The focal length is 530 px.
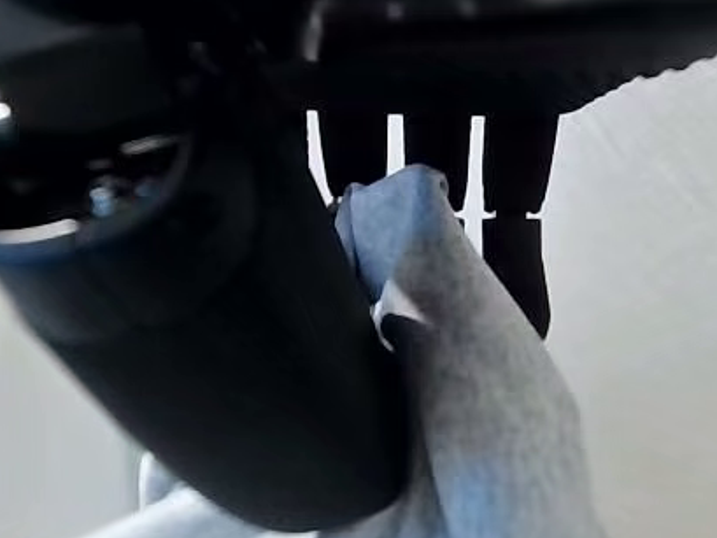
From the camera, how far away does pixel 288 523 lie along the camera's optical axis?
84 mm

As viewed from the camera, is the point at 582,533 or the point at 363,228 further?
the point at 363,228

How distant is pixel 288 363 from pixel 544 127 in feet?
0.33

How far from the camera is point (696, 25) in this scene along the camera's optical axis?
5.8cm

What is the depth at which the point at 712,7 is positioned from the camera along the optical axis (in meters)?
0.06

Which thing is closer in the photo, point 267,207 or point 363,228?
point 267,207

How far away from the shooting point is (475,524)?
0.251 feet

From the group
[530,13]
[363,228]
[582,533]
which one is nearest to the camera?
[530,13]

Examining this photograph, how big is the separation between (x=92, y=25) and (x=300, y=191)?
0.086 ft

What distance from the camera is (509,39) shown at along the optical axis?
58 millimetres

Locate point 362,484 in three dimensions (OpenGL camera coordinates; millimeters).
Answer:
(1, -33, -82)

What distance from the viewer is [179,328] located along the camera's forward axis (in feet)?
0.21

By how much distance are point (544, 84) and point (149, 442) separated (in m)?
0.07

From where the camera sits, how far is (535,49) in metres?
0.06

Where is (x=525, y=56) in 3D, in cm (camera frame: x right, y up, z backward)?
(1.9, 2.5, -6.0)

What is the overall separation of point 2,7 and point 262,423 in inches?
2.14

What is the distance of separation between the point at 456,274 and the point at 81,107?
5.9cm

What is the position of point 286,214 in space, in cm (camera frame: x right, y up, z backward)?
(-0.8, 0.7, -6.5)

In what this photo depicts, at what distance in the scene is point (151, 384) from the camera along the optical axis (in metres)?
0.07

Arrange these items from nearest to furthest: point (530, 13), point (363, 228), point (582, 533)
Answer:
point (530, 13), point (582, 533), point (363, 228)

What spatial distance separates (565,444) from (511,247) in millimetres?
69

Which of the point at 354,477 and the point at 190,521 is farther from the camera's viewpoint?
the point at 190,521

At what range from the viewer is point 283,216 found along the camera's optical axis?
2.53 inches
